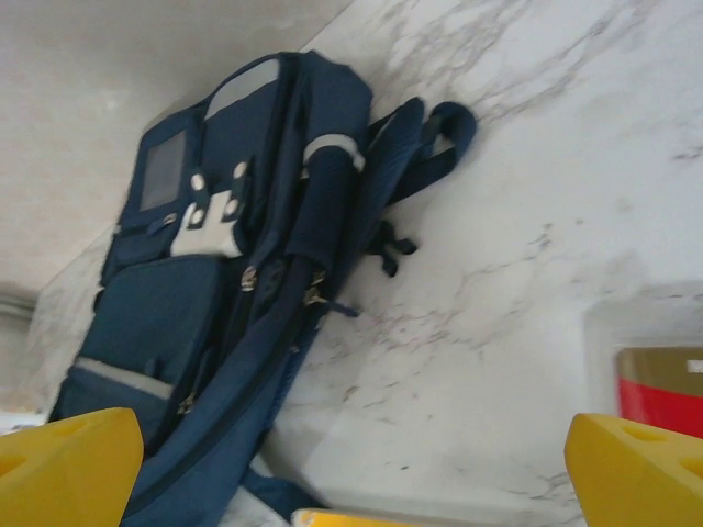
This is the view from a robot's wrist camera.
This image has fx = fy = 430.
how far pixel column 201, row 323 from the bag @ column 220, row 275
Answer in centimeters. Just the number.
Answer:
3.6
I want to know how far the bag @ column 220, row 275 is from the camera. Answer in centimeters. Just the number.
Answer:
30.7
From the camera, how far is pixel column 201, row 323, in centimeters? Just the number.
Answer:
29.4
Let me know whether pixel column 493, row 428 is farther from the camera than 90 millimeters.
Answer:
yes
